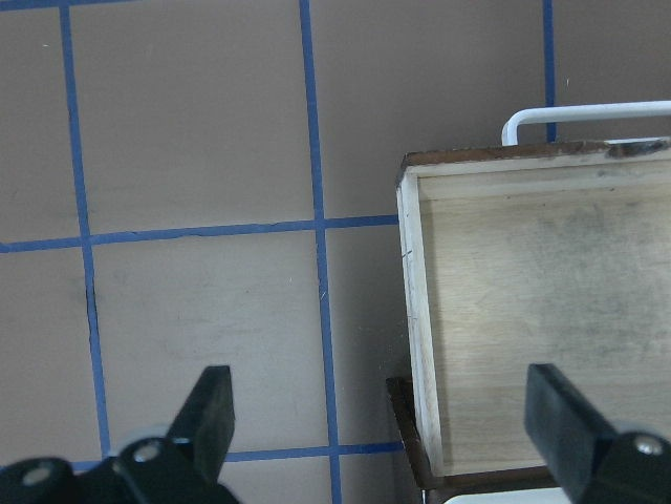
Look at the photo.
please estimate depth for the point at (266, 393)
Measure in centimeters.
51.2
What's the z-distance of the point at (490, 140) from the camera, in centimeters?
49.7
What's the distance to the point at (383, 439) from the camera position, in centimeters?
51.5
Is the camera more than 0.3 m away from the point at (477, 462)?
yep
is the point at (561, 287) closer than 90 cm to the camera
yep
